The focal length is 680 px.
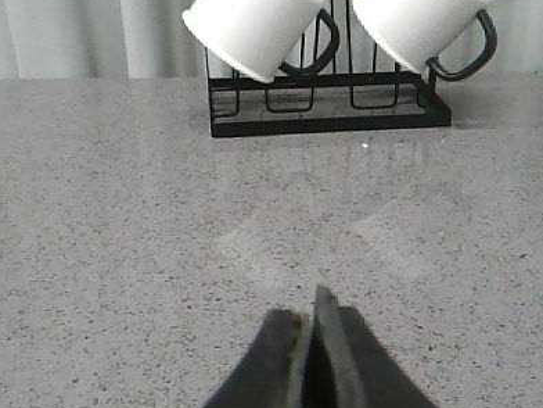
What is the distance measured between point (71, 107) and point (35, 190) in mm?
185

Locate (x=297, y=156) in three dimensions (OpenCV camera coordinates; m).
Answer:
(0.022, -0.041, 0.577)

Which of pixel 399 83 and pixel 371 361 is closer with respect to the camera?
pixel 371 361

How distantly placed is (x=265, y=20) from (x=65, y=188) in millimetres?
203

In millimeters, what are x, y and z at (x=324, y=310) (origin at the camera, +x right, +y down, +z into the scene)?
(9, 18, 117)

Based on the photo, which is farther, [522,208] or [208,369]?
[522,208]

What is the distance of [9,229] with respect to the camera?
48.0 centimetres

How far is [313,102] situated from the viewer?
68.7cm

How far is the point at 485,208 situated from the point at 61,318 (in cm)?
29.6

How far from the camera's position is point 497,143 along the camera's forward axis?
1.941 ft

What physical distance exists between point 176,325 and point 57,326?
0.212ft

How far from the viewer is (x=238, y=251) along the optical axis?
0.445 m

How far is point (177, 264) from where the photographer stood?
1.424 ft

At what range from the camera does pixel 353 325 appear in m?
0.110

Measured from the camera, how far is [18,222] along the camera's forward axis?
48.8 centimetres

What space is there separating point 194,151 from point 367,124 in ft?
0.529

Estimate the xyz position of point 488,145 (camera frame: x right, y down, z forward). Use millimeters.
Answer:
(191, -52, 589)

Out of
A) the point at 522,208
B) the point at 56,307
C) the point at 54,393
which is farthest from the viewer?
the point at 522,208

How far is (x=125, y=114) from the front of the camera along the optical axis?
67.4cm

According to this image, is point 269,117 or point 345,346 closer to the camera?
point 345,346

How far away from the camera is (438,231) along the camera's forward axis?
462 millimetres

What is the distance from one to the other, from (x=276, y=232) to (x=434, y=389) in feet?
0.561

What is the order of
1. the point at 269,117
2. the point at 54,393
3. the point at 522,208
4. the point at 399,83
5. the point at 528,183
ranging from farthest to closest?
1. the point at 399,83
2. the point at 269,117
3. the point at 528,183
4. the point at 522,208
5. the point at 54,393
